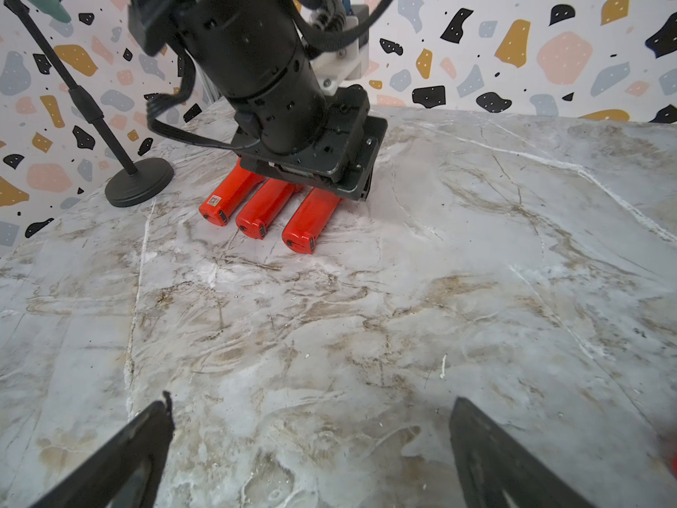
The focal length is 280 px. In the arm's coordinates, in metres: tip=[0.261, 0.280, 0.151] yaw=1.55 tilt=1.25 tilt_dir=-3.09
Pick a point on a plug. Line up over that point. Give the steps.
Plug: pixel (307, 244)
Going straight down, the gripper lands at: (349, 484)
Error right in the picture ~ -0.027 m
Error up in the picture ~ 0.190 m
Picture right, in the arm's axes = (cos(yaw), sin(yaw)) = (cos(1.55), sin(1.55)) = (0.021, 1.000)
Picture up, in the arm's axes = (-sin(yaw), cos(yaw)) = (-1.000, 0.021)
Move = error right * picture right + error up * picture up = -0.027 * (0.021, 1.000) + 0.190 * (-1.000, 0.021) = (-0.191, -0.023) m
Goal = tip + move = (0.261, 0.280) + (-0.191, -0.023) = (0.070, 0.257) m
Length of the move = sqrt((-0.191)**2 + (-0.023)**2) = 0.192 m
Lined up to begin with (within 0.02 m)? 0.192 >= 0.02, so no
